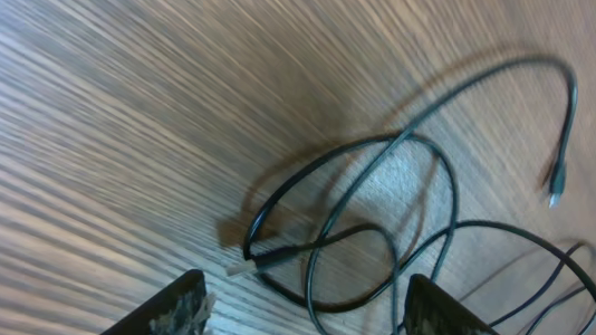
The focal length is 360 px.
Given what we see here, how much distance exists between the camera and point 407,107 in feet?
0.543

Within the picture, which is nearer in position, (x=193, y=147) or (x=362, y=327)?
(x=193, y=147)

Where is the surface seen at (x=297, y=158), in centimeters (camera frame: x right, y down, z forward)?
(0.0, -0.4, 15.6)

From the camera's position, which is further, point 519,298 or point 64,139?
point 519,298

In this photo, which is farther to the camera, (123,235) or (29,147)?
(123,235)

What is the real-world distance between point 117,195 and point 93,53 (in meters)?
0.051

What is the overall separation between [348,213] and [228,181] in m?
0.065

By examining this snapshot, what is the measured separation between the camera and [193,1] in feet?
0.382

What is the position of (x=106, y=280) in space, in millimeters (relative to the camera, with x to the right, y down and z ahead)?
(-78, 46, 149)

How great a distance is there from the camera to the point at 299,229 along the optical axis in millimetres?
174

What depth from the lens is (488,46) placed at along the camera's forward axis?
16.7cm

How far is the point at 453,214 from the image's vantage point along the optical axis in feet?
0.691

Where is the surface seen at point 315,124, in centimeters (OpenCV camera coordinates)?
(0.7, -1.8, 15.2)

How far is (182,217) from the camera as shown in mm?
149

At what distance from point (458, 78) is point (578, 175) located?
151 millimetres

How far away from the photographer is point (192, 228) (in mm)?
153

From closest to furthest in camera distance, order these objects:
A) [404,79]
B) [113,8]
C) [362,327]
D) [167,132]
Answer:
[113,8]
[167,132]
[404,79]
[362,327]

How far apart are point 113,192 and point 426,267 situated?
0.182m

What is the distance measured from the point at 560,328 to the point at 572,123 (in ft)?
0.835

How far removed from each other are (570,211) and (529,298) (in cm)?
8.7

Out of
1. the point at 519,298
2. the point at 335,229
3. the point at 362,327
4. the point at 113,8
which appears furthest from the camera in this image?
the point at 519,298

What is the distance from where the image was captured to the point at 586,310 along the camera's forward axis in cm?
36.1

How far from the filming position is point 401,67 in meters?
0.155
